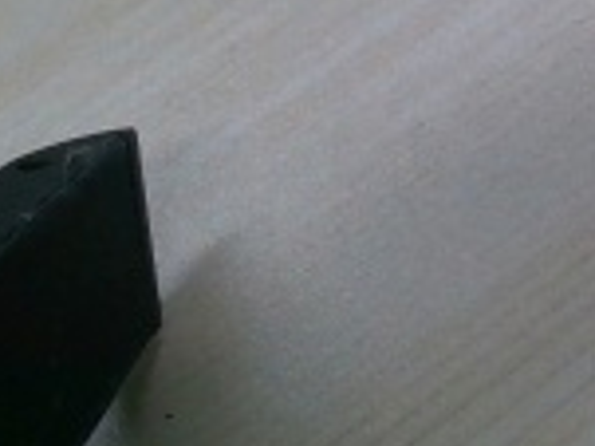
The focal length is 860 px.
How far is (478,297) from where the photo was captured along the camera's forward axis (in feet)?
0.327

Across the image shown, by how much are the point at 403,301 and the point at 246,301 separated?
0.018 metres

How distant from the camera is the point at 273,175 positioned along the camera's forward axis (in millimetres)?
110

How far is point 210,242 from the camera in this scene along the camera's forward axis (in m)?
0.109

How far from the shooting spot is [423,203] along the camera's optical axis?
4.12 inches

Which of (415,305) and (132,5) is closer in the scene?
(415,305)

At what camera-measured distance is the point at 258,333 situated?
0.342ft

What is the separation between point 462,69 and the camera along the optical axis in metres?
0.109

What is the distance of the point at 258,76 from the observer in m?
0.115

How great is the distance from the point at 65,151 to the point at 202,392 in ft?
0.108

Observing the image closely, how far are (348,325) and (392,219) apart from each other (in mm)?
14

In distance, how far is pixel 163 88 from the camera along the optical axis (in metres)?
0.118

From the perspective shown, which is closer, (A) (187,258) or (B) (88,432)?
(B) (88,432)

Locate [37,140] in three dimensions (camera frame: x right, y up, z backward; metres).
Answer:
(-0.032, 0.011, -0.119)

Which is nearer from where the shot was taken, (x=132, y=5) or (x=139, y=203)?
(x=139, y=203)

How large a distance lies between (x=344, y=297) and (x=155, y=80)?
0.039 m

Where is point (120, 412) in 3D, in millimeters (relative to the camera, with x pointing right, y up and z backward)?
(-19, -21, -105)

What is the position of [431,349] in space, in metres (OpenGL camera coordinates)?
(0.015, -0.014, -0.099)

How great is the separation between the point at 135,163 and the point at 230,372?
0.093ft

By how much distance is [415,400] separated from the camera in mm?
98
